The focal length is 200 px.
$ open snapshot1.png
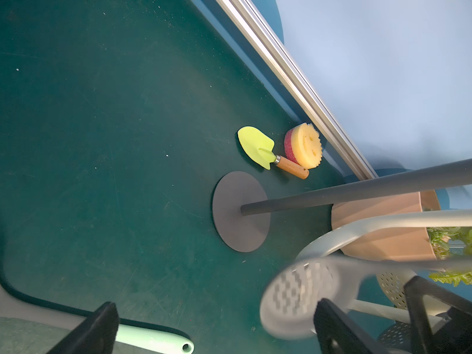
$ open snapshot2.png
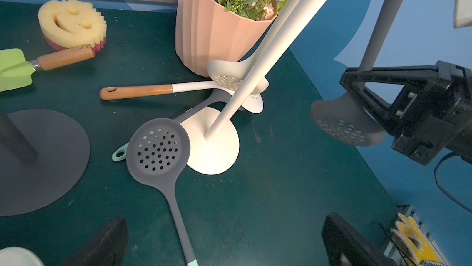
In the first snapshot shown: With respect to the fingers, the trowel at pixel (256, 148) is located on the right.
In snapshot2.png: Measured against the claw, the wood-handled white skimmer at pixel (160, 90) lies left.
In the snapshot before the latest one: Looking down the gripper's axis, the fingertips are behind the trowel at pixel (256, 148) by 33 cm.
